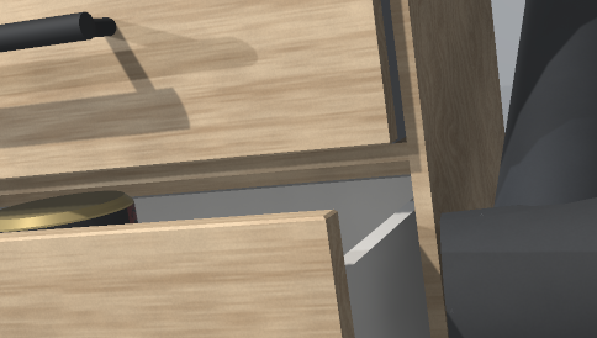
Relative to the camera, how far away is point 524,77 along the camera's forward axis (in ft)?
1.35

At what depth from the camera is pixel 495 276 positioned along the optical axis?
0.32 m

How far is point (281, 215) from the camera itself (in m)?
0.30

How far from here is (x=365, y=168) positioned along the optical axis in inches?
23.35

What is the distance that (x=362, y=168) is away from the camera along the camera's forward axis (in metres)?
0.59

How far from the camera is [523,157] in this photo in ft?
1.22

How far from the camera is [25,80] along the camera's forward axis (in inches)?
16.45

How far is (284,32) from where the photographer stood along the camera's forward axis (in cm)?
37.0

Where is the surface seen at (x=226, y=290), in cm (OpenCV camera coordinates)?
(-2.4, 4.0, 30.5)

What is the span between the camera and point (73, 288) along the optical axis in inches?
12.88
